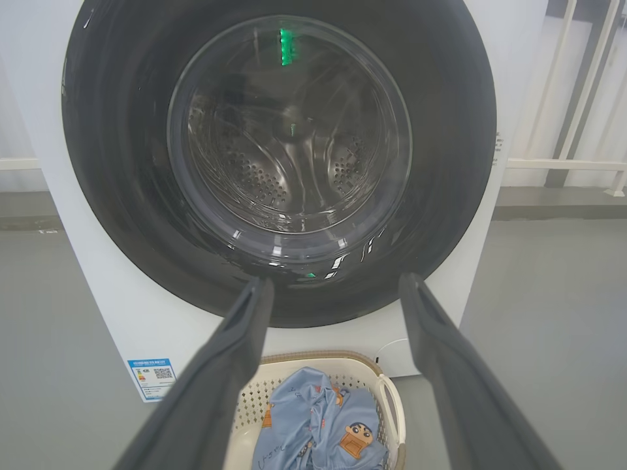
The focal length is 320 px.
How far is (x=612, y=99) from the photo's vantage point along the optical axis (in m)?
1.120

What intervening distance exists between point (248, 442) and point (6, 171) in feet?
4.137

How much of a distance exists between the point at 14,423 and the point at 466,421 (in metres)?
0.796

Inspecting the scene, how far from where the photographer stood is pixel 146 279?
448mm

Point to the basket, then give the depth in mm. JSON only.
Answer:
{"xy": [355, 373], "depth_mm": 512}

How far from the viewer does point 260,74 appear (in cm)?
36.1

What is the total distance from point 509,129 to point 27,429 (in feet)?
2.894

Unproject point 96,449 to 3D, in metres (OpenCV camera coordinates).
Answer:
(-0.343, 0.341, 0.531)

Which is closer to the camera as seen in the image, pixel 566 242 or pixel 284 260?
pixel 284 260

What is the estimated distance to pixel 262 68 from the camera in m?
0.357

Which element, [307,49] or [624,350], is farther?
[624,350]

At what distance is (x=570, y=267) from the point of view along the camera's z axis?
954mm

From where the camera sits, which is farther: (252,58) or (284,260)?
(284,260)

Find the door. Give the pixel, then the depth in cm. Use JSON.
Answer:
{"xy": [123, 162], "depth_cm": 35.9}

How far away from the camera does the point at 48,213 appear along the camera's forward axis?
109.3cm

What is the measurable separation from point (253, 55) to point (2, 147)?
115.8 cm

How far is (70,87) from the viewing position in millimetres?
311

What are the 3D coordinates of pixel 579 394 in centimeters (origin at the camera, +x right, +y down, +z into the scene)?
(51.5, 31.2, 56.9)

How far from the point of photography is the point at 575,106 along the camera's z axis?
1.165 metres
